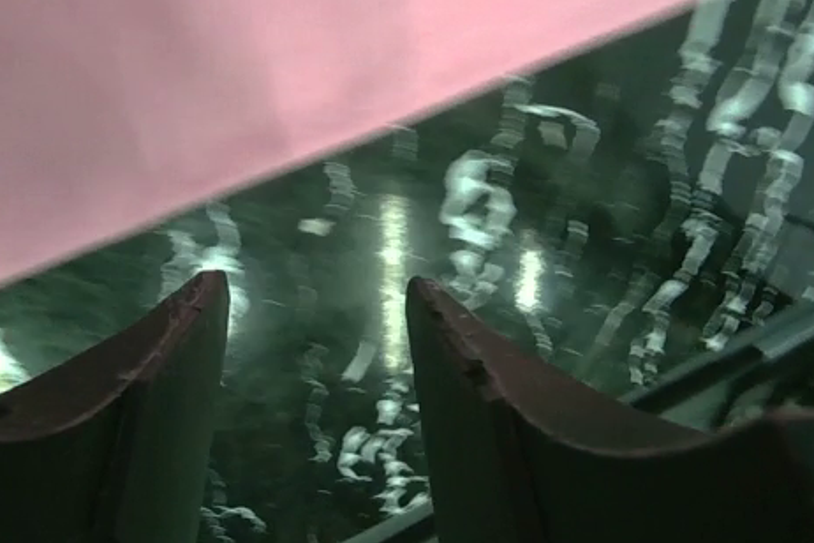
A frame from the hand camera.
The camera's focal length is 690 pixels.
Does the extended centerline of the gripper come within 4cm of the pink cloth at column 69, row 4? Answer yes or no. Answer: No.
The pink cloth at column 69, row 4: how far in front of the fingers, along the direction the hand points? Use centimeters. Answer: Approx. 4.0cm.
